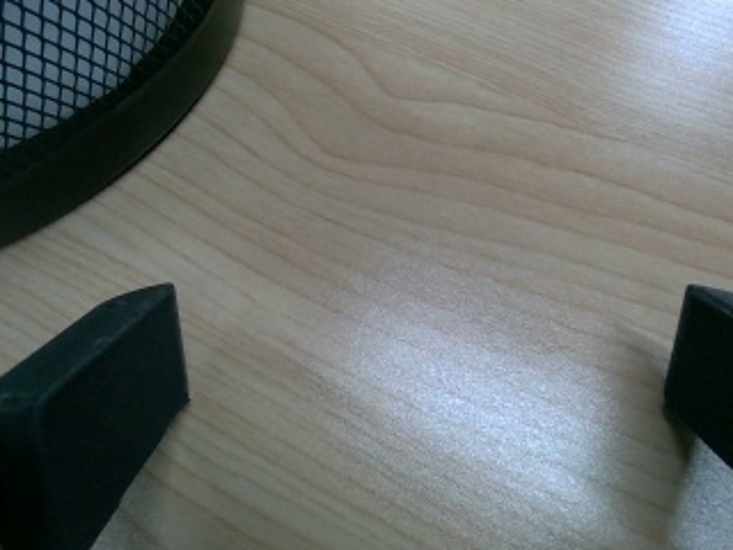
Need depth of point x=90, y=349 from the camera. Say it as you would aloud.
Sixty-four millimetres
Need depth of point x=58, y=234 from the camera. Say it as you would aloud.
One hundred seventeen millimetres
Need depth of point x=408, y=179 from the camera. Say it as you would aloud.
One hundred twenty-two millimetres
